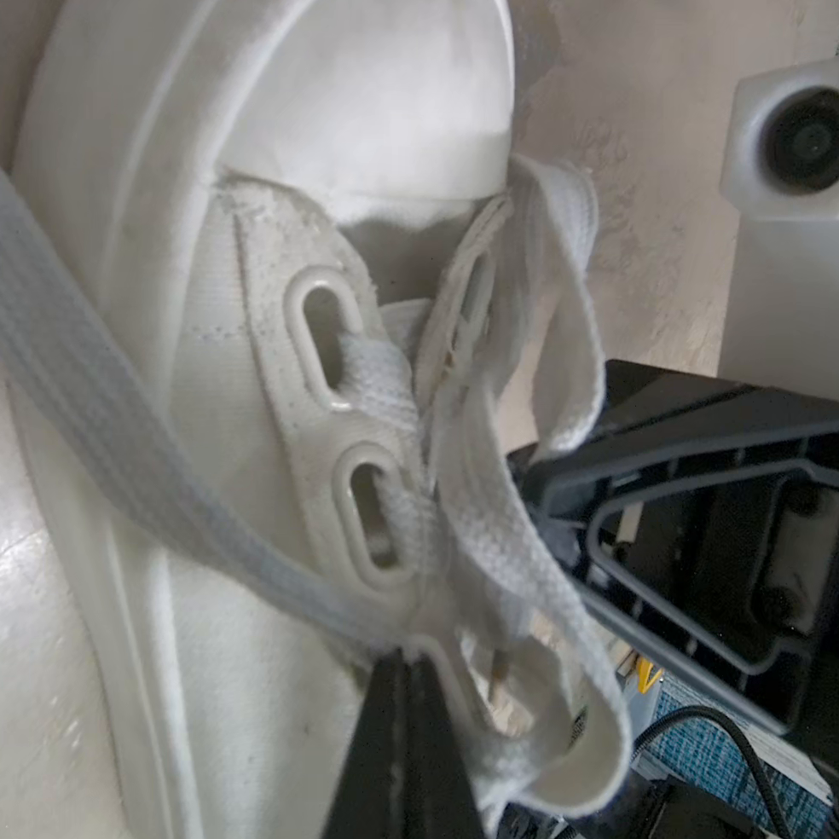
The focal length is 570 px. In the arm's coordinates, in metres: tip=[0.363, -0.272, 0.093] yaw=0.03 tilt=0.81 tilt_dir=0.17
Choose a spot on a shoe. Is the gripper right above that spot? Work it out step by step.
Shoe: pixel (310, 248)
Going straight down, the gripper lands at: (399, 698)
Offset right in the image ~ 0.007 m, ignoring height (the point only appears left of the landing spot because of the viewpoint)
Offset up in the image ~ 0.065 m
Image right, in the arm's axes = (cos(yaw), sin(yaw)) = (cos(0.03), sin(0.03)) = (1.000, 0.030)
Image up, in the arm's axes = (-sin(yaw), cos(yaw)) = (-0.030, 1.000)
Move = offset right * image right + offset up * image up = 0.007 * (1.000, 0.030) + 0.065 * (-0.030, 1.000) = (0.005, 0.065) m
New position = tip + move = (0.363, -0.272) + (0.005, 0.065) = (0.368, -0.207) m
Distance to move = sqrt(0.005**2 + 0.065**2) = 0.065 m
Lined up (within 0.02 m)? 0.065 >= 0.02, so no
